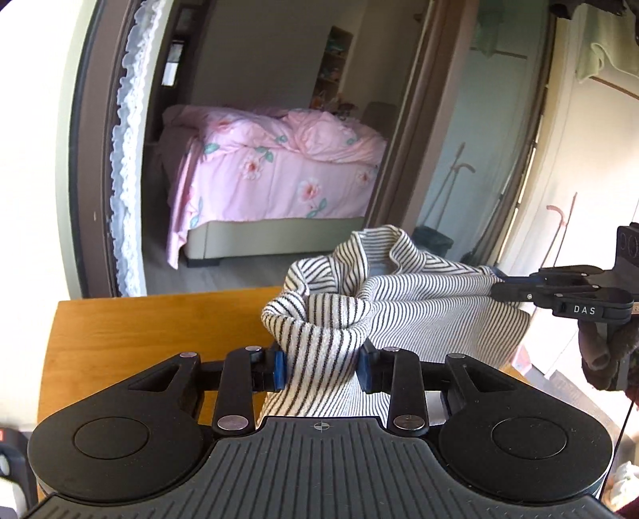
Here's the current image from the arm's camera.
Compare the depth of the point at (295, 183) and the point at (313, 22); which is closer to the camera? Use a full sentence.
The nearer to the camera, of the point at (295, 183) and the point at (313, 22), is the point at (295, 183).
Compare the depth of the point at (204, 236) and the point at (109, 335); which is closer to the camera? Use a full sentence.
The nearer to the camera, of the point at (204, 236) and the point at (109, 335), is the point at (109, 335).
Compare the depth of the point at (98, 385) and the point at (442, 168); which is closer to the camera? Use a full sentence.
The nearer to the camera, of the point at (98, 385) and the point at (442, 168), is the point at (98, 385).
